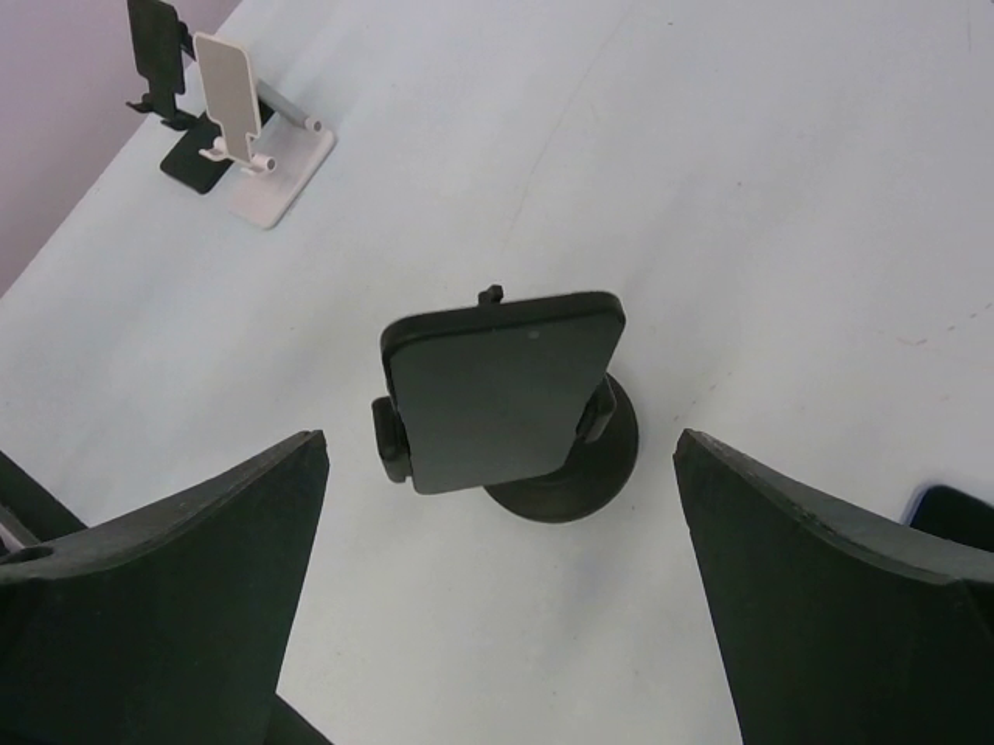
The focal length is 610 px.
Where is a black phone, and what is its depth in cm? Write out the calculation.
Pixel: (491, 381)
Edge pixels: (397, 409), (605, 375)
Span in pixels = √((605 - 397)² + (409 - 375)²) = 211 px
Physical span ≈ 6.9 cm
Depth = focal length · physical span / span in pixels = 610 · 6.9 / 211 = 19.9 cm
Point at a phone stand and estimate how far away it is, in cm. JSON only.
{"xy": [575, 489], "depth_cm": 37.7}
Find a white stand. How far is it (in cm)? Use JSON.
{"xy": [295, 146], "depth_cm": 55.6}
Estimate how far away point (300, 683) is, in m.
0.391
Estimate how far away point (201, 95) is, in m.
0.619
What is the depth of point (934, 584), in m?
0.061
